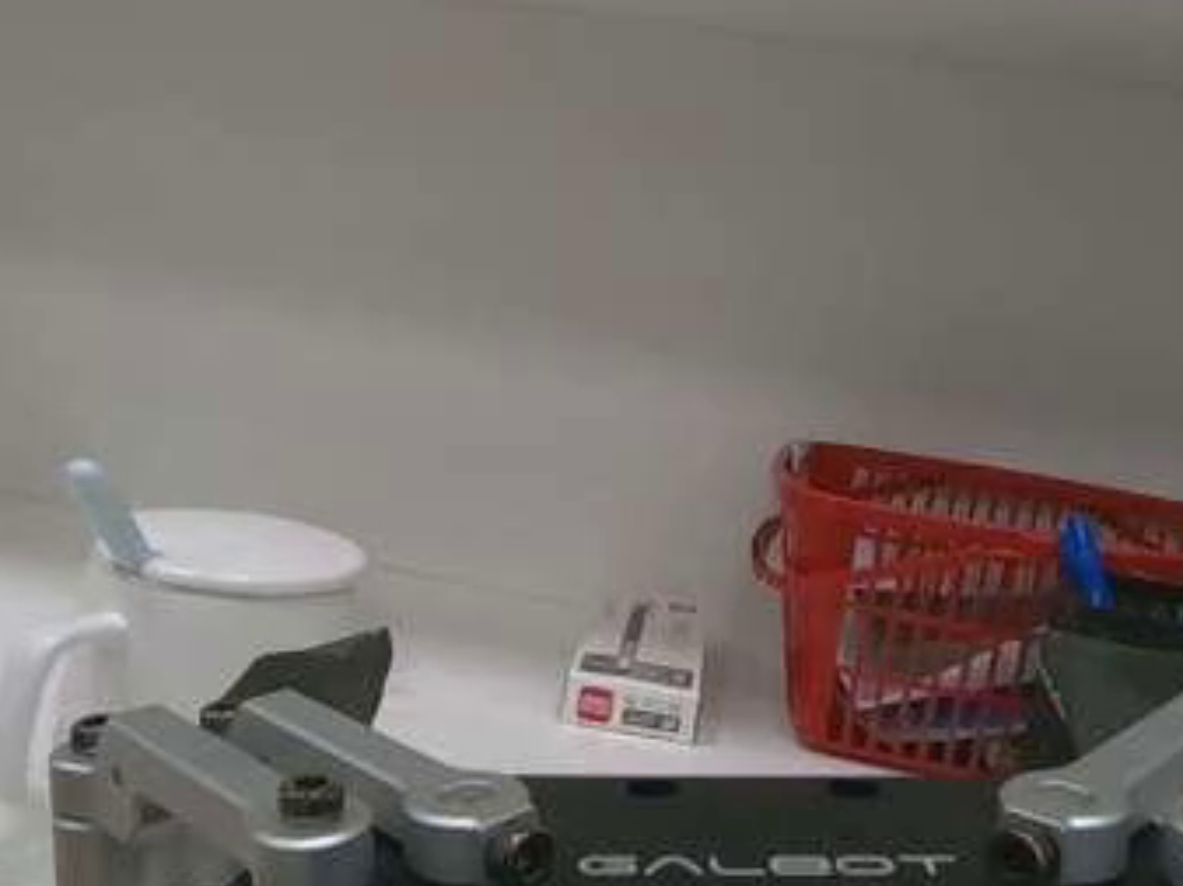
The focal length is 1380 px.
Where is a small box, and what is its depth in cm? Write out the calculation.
Location: (642, 667)
Endpoints: (576, 656), (701, 672)
Span in pixels = sqrt((701 - 576)**2 + (672 - 656)**2) = 126 px
Physical span ~ 5.6 cm
Distance = focal length * physical span / span in pixels = 1380 * 5.6 / 126 = 61.3 cm
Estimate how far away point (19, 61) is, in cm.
80.2
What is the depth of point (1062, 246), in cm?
72.6
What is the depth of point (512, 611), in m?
0.737
